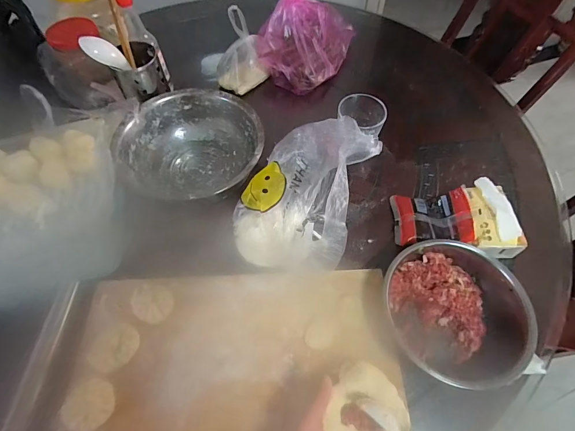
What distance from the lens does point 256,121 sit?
0.68m

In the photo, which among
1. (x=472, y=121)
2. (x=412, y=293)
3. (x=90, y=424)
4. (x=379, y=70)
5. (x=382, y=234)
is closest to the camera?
(x=90, y=424)

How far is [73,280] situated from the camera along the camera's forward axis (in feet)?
1.88

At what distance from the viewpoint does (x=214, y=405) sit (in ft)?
1.60

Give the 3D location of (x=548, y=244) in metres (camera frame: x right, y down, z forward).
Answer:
(0.509, 0.057, 0.612)

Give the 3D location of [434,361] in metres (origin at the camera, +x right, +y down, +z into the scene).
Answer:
(0.244, 0.241, 0.529)

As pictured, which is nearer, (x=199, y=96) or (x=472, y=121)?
(x=199, y=96)

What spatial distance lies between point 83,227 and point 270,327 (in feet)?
1.20

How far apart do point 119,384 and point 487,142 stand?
905 mm

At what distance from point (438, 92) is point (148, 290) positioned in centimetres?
87.0

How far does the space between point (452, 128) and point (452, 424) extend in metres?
0.67

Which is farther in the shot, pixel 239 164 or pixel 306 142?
pixel 239 164

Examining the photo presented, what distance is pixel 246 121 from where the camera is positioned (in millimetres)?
722

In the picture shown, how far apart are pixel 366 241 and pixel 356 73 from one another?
536mm

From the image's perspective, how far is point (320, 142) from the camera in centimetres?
60.3

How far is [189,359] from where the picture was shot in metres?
0.52

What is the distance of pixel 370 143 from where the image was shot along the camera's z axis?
0.57 meters

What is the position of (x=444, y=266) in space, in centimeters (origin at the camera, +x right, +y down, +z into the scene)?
(27.6, 9.0, 55.8)

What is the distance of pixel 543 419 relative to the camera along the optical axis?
1.17 meters

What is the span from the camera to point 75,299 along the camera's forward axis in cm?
57.0

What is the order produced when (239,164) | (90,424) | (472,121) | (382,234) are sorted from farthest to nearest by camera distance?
(472,121), (239,164), (382,234), (90,424)

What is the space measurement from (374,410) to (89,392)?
39.9 centimetres

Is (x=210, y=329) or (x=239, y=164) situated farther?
(x=239, y=164)
